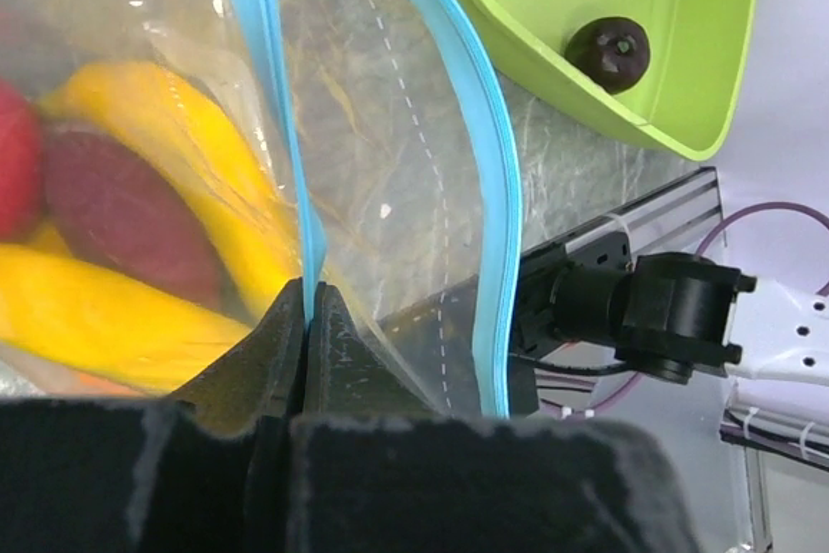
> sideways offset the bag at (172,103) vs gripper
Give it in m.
0.063 m left
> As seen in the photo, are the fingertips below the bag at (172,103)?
yes
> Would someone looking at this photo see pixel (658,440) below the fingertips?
yes
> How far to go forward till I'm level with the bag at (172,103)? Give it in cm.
approximately 11.3 cm
